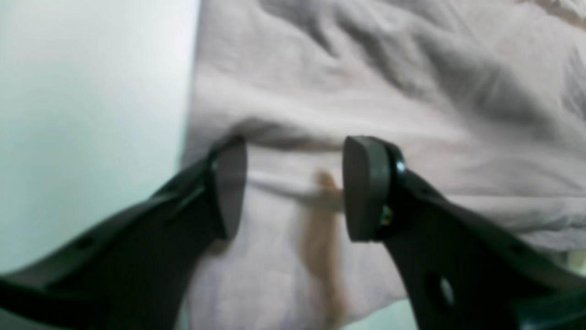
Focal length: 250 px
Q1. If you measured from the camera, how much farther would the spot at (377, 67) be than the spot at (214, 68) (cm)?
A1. 3.7

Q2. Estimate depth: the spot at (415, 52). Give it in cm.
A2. 16.5

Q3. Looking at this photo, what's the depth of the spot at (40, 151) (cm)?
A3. 9.2

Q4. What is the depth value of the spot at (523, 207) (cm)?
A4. 16.9

